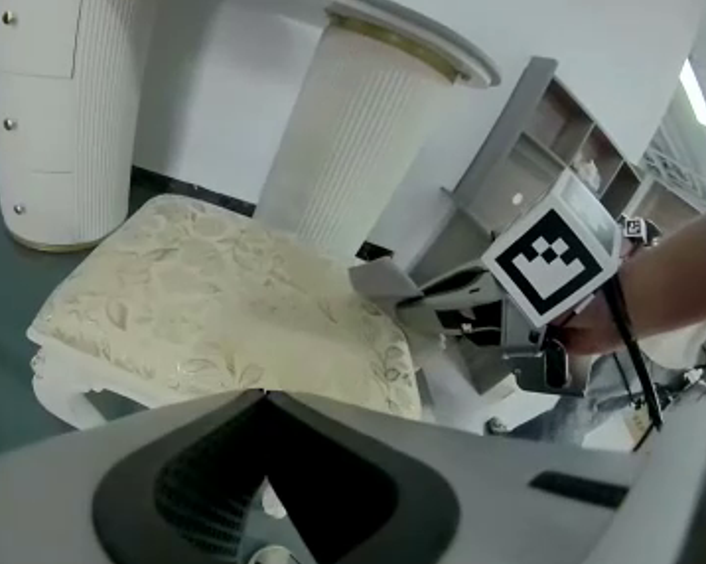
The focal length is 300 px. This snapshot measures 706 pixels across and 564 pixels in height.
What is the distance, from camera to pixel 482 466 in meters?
0.070

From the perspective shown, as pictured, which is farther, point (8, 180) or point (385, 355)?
point (8, 180)

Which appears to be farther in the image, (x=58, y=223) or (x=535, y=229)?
(x=58, y=223)

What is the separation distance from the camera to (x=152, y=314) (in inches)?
7.69

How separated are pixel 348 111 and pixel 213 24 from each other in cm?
64.2

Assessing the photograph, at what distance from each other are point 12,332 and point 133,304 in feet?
1.942

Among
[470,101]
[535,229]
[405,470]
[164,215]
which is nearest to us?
[405,470]

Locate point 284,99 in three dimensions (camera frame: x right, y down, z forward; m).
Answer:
(-0.198, -0.604, 0.861)

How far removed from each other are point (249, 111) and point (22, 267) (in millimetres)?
855

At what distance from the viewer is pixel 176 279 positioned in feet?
0.754

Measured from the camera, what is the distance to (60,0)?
0.708ft

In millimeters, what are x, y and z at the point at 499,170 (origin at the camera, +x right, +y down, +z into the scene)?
(567, -398, 1082)

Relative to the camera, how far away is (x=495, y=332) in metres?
0.256

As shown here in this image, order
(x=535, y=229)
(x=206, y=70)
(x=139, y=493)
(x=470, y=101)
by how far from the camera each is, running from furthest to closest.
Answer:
(x=470, y=101) > (x=206, y=70) > (x=535, y=229) > (x=139, y=493)

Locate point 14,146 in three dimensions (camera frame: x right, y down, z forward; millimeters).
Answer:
(-709, -284, 334)

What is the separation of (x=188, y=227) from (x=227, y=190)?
2.817 feet

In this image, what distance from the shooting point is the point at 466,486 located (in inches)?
2.48

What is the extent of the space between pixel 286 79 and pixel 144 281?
0.893 metres

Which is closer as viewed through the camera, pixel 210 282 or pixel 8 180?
pixel 210 282

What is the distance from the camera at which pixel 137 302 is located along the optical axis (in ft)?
0.633

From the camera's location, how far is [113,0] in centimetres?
29.3

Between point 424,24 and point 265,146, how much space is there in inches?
29.51

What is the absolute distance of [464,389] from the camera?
1.516m
